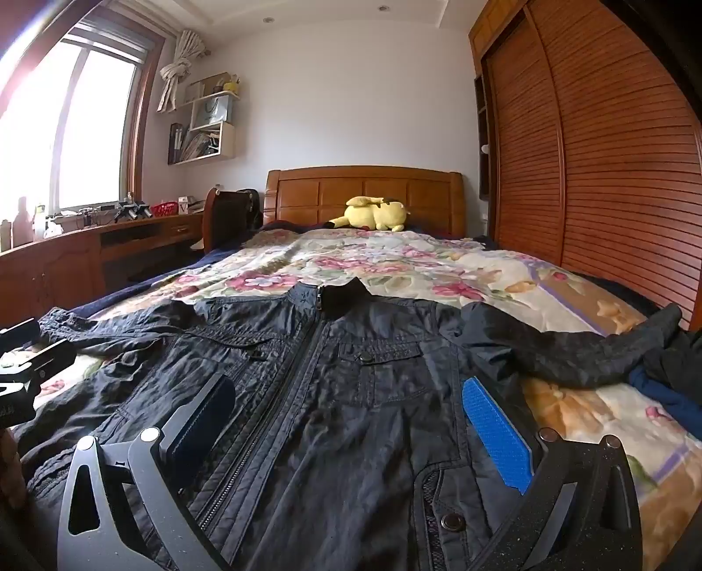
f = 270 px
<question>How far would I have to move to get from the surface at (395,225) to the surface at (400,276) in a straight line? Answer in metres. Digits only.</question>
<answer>0.90</answer>
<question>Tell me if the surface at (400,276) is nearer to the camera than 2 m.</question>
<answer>Yes</answer>
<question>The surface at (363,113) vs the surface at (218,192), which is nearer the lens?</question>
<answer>surface at (218,192)</answer>
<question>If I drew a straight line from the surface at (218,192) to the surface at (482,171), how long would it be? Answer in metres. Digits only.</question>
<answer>1.74</answer>
